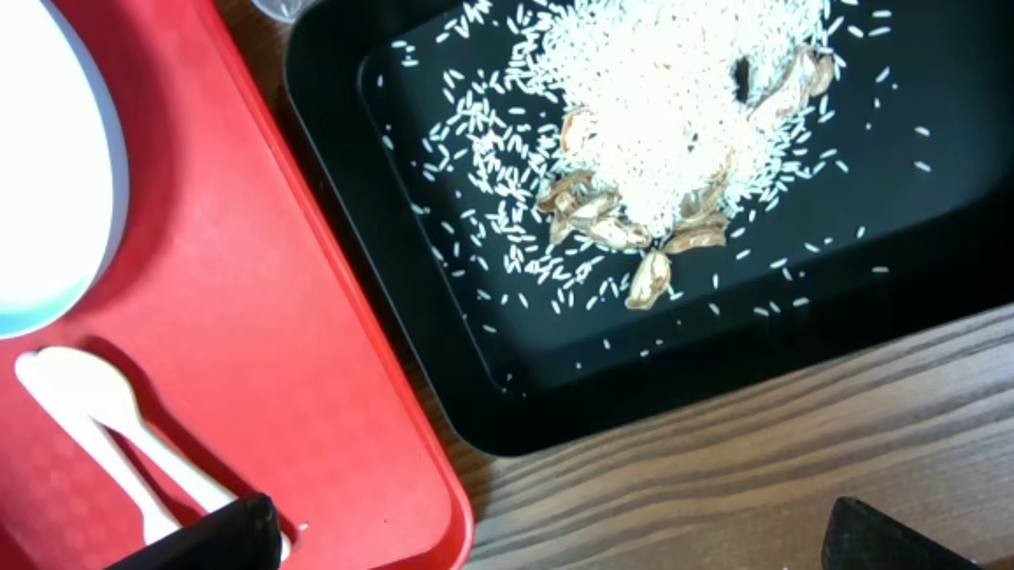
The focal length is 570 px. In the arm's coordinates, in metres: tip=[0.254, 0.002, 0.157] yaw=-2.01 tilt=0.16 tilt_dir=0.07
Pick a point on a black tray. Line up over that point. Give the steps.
Black tray: at (990, 228)
Going straight down, the gripper lands at: (582, 289)
Gap right in the picture ≈ 0.163 m
Gap up in the picture ≈ 0.030 m
Picture right, in the arm's axes = (cos(yaw), sin(yaw)) = (cos(-2.01), sin(-2.01)) = (-0.425, -0.905)
Picture up, in the arm's axes = (-sin(yaw), cos(yaw)) = (0.905, -0.425)
Move = gap right × picture right + gap up × picture up = 0.163 × (-0.425, -0.905) + 0.030 × (0.905, -0.425) = (-0.042, -0.160) m
New position = tip + move = (0.254, 0.002) + (-0.042, -0.160) = (0.212, -0.158) m
Distance to move = √((-0.042)² + (-0.160)²) = 0.165 m
Already lined up (within 0.02 m)? 0.165 ≥ 0.02, so no
